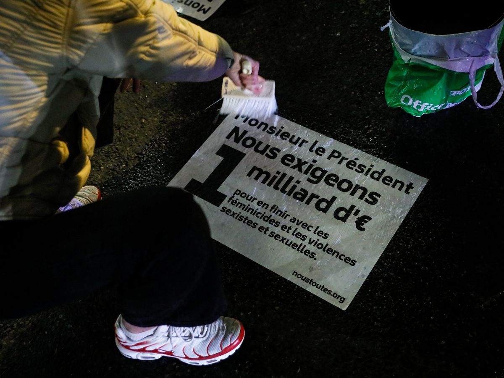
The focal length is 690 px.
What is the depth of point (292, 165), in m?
1.77
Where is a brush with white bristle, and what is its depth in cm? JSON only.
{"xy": [248, 98], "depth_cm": 172.0}
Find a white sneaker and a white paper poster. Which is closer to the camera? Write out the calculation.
White sneaker: at (185, 342), depth ≈ 148.3 cm
White paper poster: at (300, 201), depth ≈ 169.8 cm
Depths: 148.3 < 169.8
Answer: white sneaker
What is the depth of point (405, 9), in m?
1.73
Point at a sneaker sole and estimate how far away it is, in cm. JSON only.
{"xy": [187, 360], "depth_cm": 150.3}
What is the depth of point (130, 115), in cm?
194.4
